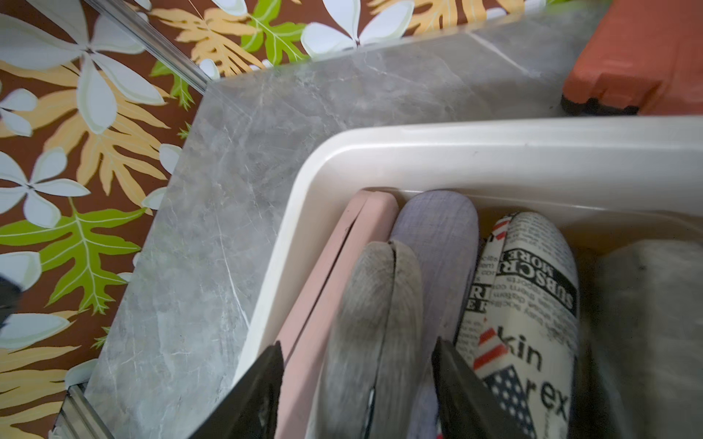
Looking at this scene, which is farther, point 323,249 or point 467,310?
point 323,249

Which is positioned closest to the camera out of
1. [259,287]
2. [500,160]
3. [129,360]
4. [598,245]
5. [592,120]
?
[592,120]

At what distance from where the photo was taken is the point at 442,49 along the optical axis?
35.6cm

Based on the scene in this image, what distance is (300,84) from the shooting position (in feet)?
1.559

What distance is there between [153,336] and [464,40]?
27.26 inches

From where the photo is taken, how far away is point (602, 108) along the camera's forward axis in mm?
230

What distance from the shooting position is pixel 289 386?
12.6 centimetres

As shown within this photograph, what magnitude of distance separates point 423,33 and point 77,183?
0.716 m

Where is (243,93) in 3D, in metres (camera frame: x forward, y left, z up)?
(0.555, 0.239, 0.264)

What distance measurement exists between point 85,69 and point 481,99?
0.734 m

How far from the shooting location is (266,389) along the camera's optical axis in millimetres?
82

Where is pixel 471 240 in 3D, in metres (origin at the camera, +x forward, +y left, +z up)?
(0.142, -0.070, -0.012)

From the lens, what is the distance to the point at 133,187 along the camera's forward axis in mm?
583

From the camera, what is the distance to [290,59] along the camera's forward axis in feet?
1.754

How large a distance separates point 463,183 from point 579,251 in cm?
9.3

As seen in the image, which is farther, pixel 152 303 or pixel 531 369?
pixel 152 303

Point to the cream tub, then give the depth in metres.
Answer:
[495,152], 0.120 metres

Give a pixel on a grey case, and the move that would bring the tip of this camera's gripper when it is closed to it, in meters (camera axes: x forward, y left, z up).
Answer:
[373,304], offset (0.007, -0.009, 0.018)

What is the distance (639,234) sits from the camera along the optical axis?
5.37 inches
